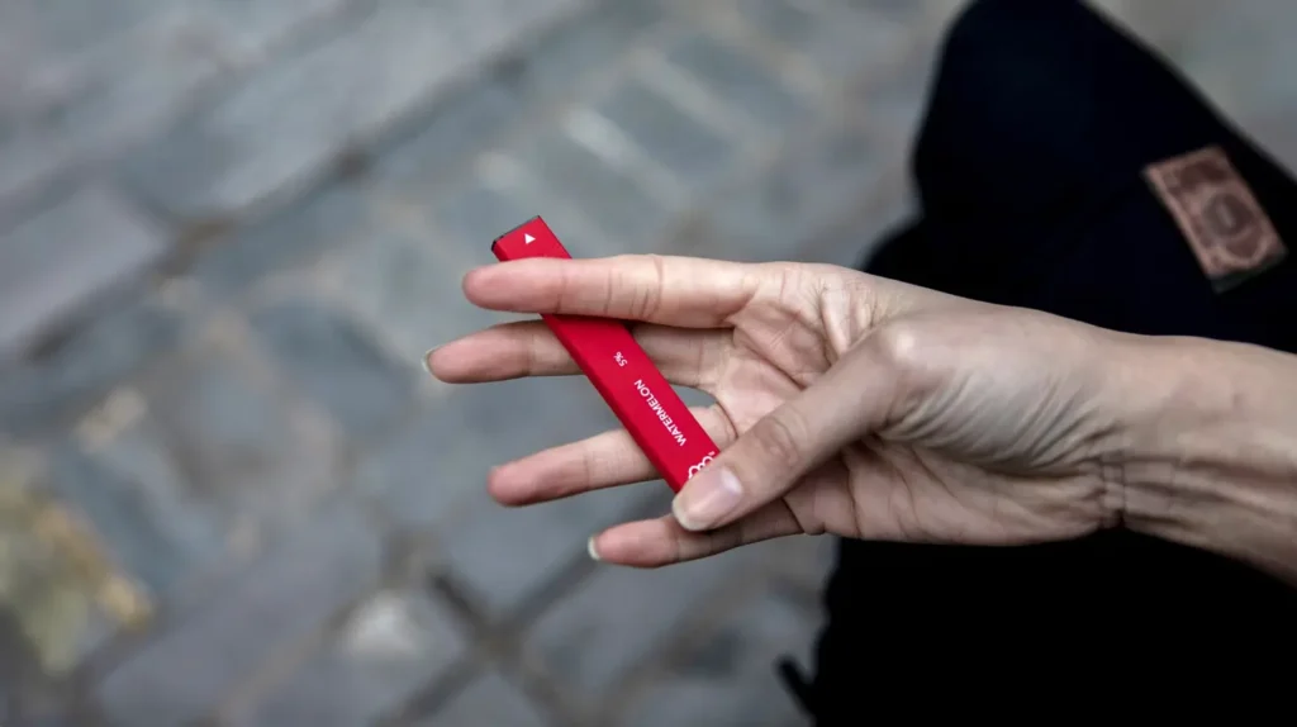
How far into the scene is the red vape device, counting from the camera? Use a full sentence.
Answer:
The distance from the camera to the red vape device is 36.7cm.
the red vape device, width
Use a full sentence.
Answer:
The red vape device has a width of 1.5cm.
